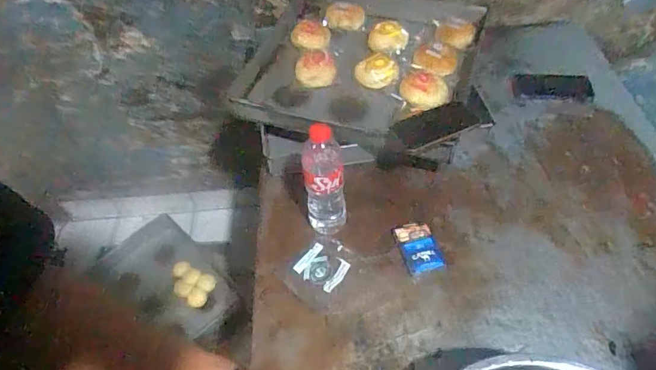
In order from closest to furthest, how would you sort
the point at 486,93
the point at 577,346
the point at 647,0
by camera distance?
the point at 577,346 → the point at 486,93 → the point at 647,0

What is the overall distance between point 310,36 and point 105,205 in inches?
45.08

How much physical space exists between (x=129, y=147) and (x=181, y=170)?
0.641ft

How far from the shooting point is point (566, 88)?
107.8cm

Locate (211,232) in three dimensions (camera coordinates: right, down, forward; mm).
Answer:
(-466, 190, 1871)

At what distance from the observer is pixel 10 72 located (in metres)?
1.423

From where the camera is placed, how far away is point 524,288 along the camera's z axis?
0.778 meters

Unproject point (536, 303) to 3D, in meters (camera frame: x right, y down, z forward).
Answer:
(0.335, 0.190, 0.756)

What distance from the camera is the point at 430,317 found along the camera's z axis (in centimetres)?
73.5

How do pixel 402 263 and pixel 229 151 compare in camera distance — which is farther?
pixel 229 151

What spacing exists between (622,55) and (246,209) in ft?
4.618

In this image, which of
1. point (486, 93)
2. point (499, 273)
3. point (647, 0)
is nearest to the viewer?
point (499, 273)

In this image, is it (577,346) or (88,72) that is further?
(88,72)

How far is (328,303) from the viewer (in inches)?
29.38

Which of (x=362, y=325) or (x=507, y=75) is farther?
(x=507, y=75)

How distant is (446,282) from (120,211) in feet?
4.742

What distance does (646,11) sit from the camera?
4.473ft

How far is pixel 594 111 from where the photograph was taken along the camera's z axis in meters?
1.048

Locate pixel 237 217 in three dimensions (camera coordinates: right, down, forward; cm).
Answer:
(-35.8, 12.9, 185.9)

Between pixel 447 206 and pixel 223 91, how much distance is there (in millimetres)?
779

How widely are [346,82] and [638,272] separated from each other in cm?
64.5

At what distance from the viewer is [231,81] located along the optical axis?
1326 millimetres

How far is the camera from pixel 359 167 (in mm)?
915
